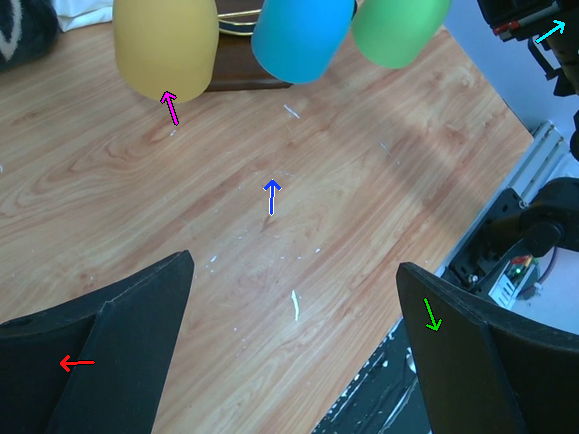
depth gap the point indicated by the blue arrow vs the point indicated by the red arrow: 36.5 cm
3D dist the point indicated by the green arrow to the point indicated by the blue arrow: 34.4 cm
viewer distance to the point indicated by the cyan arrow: 28.1 cm
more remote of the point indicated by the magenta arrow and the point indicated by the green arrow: the point indicated by the magenta arrow
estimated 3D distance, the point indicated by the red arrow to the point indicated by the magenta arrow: 26.6 cm
